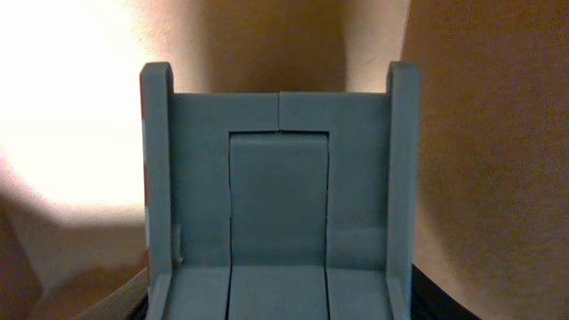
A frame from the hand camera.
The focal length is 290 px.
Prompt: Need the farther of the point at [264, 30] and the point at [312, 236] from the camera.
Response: point at [264, 30]

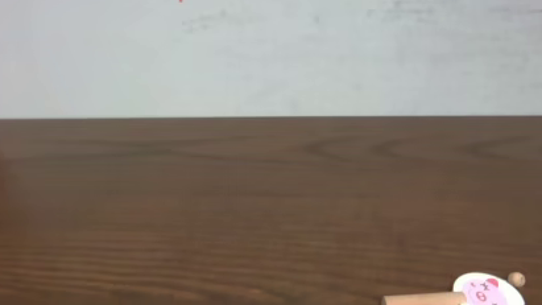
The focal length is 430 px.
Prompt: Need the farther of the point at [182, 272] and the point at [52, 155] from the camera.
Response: point at [52, 155]

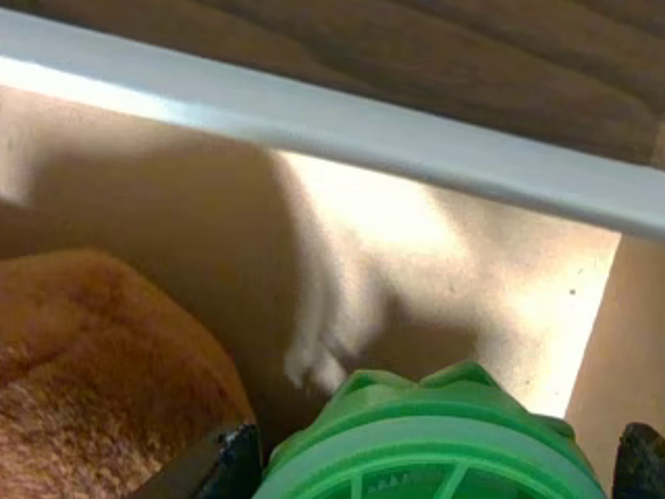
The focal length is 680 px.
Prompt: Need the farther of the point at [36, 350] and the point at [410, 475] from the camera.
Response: point at [36, 350]

